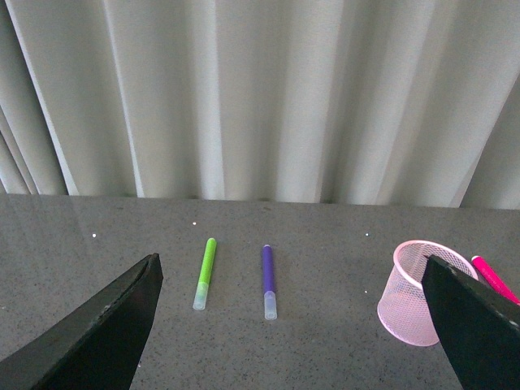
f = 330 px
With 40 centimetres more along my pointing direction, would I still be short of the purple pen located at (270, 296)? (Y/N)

N

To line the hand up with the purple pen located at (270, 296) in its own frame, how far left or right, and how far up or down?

right: 0.5 centimetres / down: 25.8 centimetres

